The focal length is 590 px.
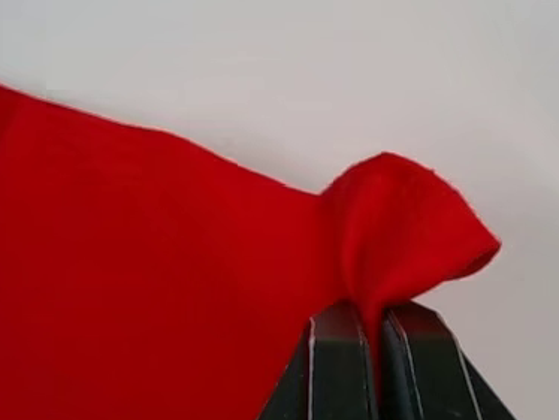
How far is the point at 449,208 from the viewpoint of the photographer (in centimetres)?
9.8

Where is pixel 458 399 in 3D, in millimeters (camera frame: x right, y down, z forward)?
(20, 21, 63)

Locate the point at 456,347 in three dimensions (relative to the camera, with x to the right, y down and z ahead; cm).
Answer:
(2.2, 1.7, 7.0)

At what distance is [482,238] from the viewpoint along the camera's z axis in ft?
0.304

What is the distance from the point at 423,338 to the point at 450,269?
2.1cm

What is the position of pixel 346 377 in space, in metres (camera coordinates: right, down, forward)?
(0.008, 0.020, 0.067)

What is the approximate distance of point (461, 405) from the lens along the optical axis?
62 millimetres

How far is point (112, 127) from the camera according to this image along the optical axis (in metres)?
0.185

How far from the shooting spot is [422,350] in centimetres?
6.9

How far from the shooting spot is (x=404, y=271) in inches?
3.50

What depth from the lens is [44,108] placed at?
0.657 ft

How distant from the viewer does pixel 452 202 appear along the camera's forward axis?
9.9 centimetres

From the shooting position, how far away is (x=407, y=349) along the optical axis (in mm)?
70
